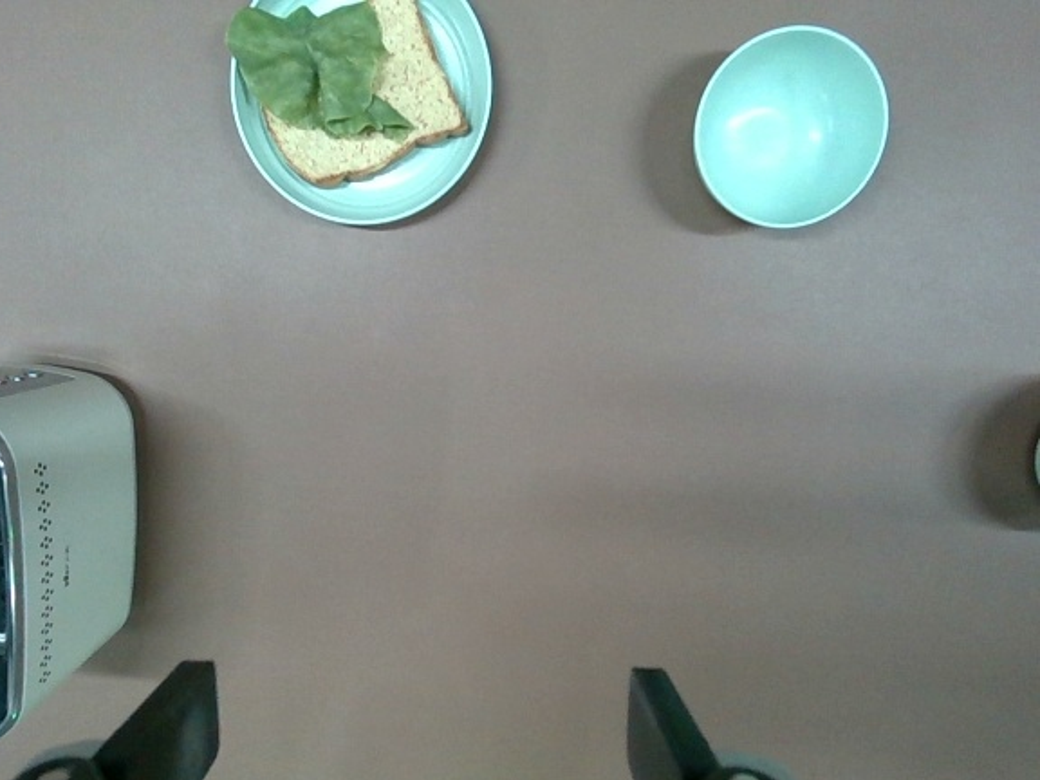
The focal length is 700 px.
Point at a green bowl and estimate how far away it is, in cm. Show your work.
Pixel: (793, 109)
Endpoints: (703, 97), (880, 156)
Size in pixels = √((880 - 703)² + (156 - 97)²) = 187 px
Physical size ≈ 13.4 cm
Depth = focal length · physical size / size in pixels = 700 · 13.4 / 187 = 50.2 cm
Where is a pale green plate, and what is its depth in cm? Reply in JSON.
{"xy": [423, 176], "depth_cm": 55.4}
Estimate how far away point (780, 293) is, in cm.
56.9
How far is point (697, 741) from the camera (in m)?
0.121
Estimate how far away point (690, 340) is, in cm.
58.0
